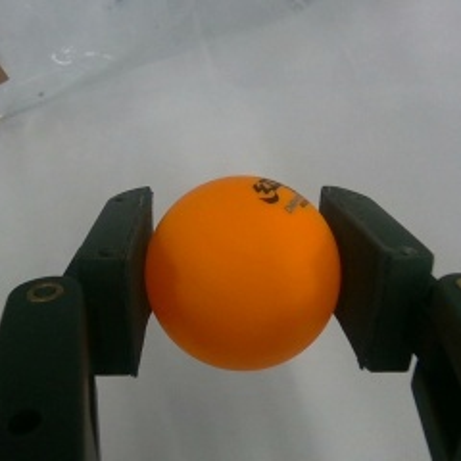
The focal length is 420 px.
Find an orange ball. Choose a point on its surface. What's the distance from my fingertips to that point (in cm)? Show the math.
Where the fingertips would meet: at (239, 254), depth: about 11.2 cm
Orange ball: at (242, 269), depth: about 8.1 cm
Ahead = object depth - fingertip depth = 8.1 - 11.2 = -3.1 cm
Right of the fingertips: about -0.2 cm
Down from the fingertips: about 0.1 cm
Total distance = sqrt(ahead^2 + right^2 + down^2) = sqrt((-3.1)^2 + (-0.2)^2 + 0.1^2) = 3.1 cm
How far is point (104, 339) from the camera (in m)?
0.080
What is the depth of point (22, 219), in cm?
18.8
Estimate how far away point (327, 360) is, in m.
0.168
